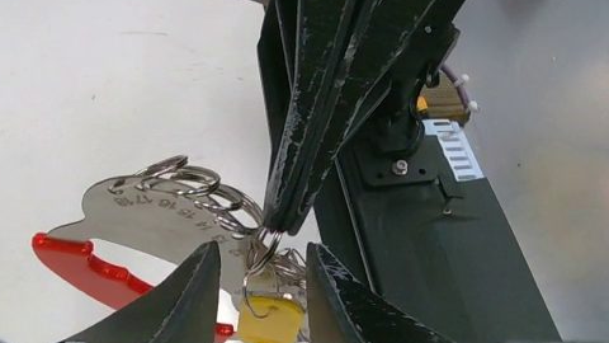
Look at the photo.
Which direction, left or right, in the camera's frame, would you tell someone to slide the red key near (x=93, y=262) so it sits level with the gripper side to side?
=> right
With sorted(objs, key=lambda o: o.x), would the red key near (x=93, y=262) appear after or before a detection at the image's centre column?
=> before
